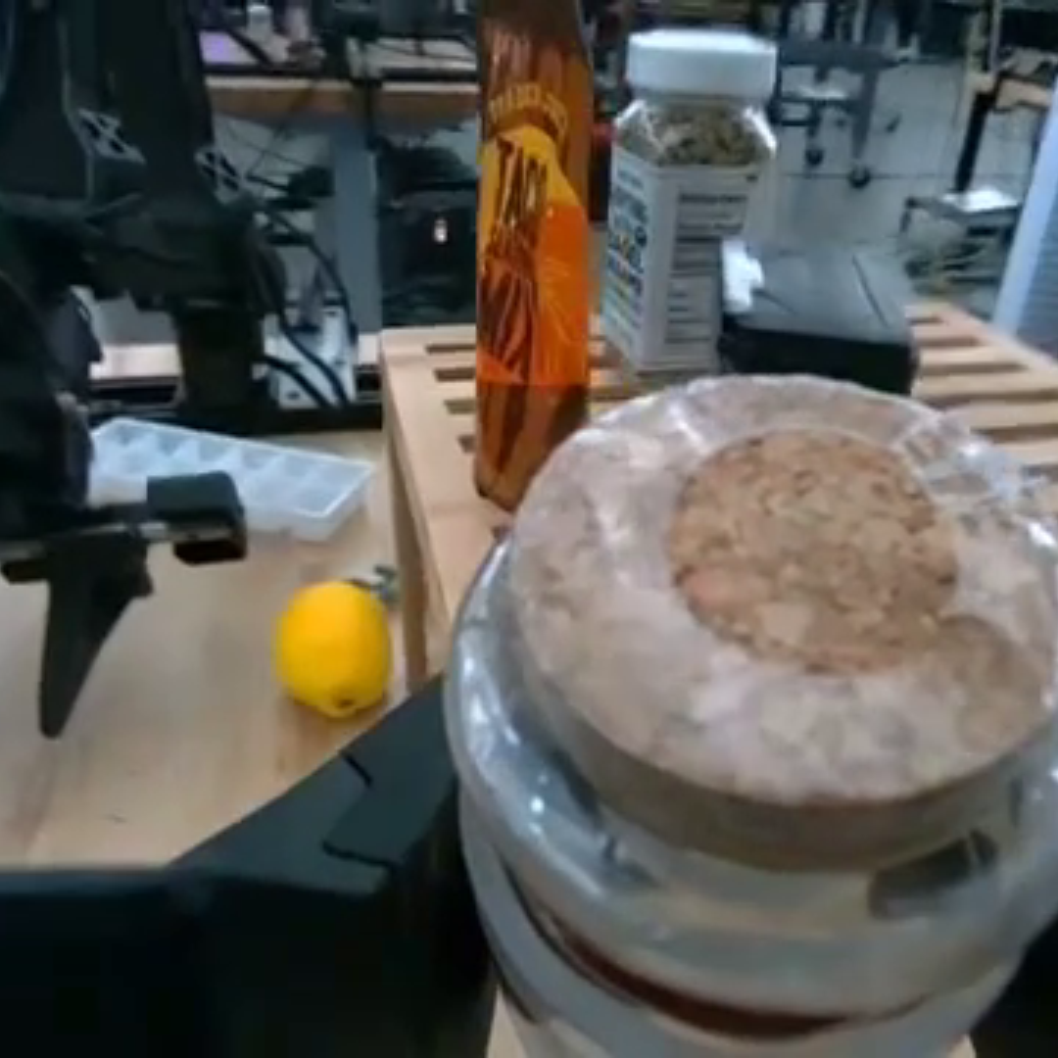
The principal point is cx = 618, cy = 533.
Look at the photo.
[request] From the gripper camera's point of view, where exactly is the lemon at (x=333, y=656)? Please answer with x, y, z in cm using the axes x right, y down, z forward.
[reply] -11.7, 5.6, 39.8
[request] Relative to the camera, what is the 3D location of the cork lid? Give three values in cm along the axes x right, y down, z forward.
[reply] 1.1, 0.5, 5.7
